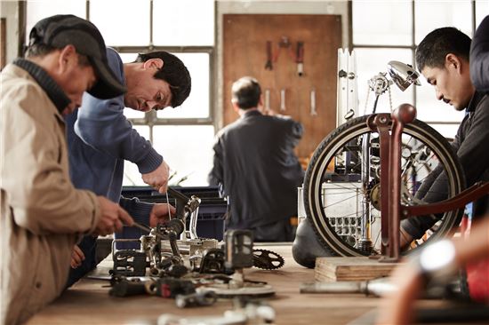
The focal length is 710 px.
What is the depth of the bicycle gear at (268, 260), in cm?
242.0
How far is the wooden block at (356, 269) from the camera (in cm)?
193.5
